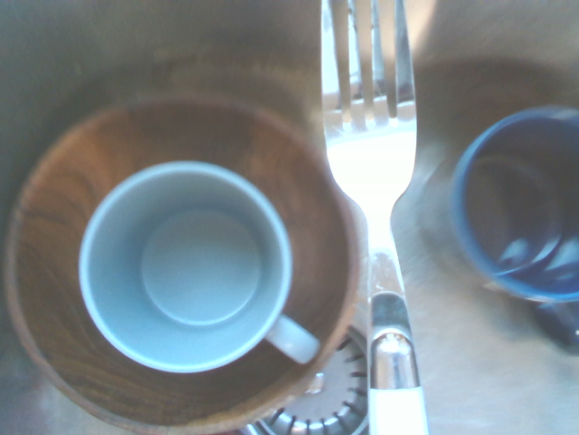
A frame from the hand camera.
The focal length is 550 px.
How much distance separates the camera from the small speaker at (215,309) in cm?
I don't see any small speaker in this image.
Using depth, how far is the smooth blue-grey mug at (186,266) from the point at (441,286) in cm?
15.0 cm
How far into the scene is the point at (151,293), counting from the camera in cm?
29.7 cm
